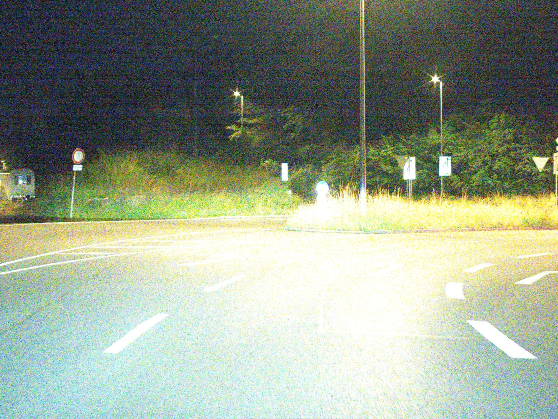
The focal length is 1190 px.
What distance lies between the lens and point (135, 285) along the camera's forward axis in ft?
56.5

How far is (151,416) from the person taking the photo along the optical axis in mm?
7825

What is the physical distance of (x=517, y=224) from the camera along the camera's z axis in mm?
42949

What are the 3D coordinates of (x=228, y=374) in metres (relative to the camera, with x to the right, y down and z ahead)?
(-0.41, 1.32, 9.65)

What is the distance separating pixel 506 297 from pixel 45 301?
6.85m

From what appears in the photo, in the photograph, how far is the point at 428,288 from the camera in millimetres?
18643

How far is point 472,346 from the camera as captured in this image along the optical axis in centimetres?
1173

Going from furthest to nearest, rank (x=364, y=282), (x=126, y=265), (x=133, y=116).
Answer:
(x=133, y=116) → (x=126, y=265) → (x=364, y=282)

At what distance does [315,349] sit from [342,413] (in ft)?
9.68

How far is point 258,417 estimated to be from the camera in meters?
7.82

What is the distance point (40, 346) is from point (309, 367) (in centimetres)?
259

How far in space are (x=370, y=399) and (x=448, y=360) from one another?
2.26 metres

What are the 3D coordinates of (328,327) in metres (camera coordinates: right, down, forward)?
(0.53, 1.26, 12.84)

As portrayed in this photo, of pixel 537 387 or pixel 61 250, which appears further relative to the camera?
pixel 61 250

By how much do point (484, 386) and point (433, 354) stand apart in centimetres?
173

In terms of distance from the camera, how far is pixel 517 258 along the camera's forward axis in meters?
27.9

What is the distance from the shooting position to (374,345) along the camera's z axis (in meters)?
11.5

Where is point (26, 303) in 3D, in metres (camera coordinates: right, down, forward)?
(-3.03, 1.12, 14.35)

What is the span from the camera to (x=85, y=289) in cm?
1620

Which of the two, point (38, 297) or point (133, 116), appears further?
point (133, 116)

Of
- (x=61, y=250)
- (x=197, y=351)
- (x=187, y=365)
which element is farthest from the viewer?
(x=61, y=250)

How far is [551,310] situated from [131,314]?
5.66 metres

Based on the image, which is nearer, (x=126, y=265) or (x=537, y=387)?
(x=537, y=387)
